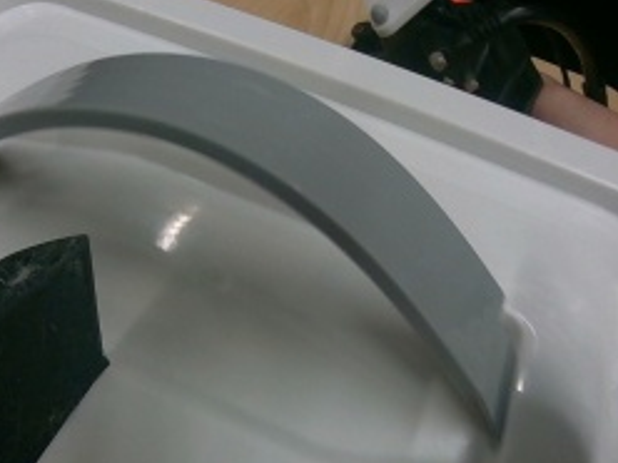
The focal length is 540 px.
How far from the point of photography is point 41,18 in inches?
7.15

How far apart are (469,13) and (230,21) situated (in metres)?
0.091

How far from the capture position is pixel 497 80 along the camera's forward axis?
221mm

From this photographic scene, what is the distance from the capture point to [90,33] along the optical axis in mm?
180

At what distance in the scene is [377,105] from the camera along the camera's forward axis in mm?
175

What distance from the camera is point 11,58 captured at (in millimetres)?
171

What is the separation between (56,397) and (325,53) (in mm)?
140

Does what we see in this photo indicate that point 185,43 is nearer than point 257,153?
No

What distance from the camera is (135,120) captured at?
9.6 cm

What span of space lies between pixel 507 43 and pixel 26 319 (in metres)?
0.205

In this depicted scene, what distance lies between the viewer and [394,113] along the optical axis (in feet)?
0.572

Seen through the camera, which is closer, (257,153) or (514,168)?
(257,153)

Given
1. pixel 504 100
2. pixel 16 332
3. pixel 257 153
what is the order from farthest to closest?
1. pixel 504 100
2. pixel 257 153
3. pixel 16 332

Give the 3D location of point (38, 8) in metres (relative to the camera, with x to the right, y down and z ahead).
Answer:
(-0.091, -0.075, 0.183)

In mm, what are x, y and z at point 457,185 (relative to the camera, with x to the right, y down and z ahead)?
(46, -14, 167)

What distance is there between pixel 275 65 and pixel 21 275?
0.126 meters

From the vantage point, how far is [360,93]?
17.5 cm
